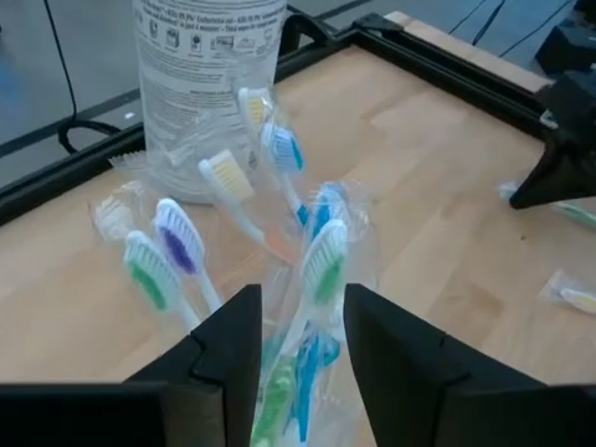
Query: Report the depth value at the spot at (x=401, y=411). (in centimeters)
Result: About 7.4 cm
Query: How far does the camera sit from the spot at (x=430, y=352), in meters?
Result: About 0.070 m
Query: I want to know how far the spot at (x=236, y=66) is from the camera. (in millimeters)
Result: About 269 mm
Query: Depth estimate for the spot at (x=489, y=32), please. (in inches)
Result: About 120.7 in
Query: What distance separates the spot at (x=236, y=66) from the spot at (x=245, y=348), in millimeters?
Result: About 236 mm
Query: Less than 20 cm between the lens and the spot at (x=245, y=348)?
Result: Yes
